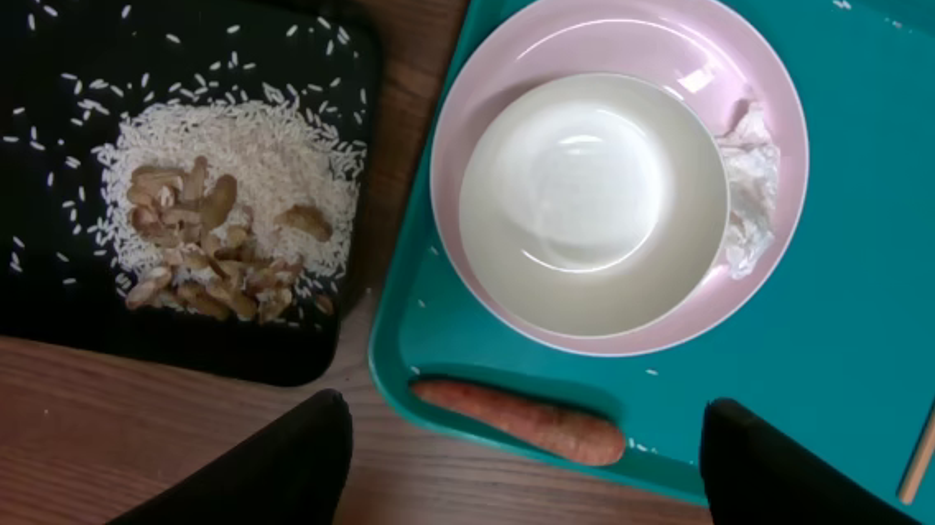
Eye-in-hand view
- Is the white bowl at 595,211 narrow enough relative to a 50 mm gripper opening?
= no
- In image coordinates, must the black tray at 89,45 move up or down to reach the carrot?
= down
- To put the white bowl at 595,211 where the black tray at 89,45 is, should it go right or left in the photo?
= left
- Going from the carrot at 576,435 to the round plate at 646,30, what are the camera-frame left/right, up/down and forward/back distances? In millimeters, please. A rough figure will do.
= 30 right / 209 up / 37 back
- Judging by the image, which way, down or up, should the black tray at 89,45 go to reach the white bowl at 595,211?
= down
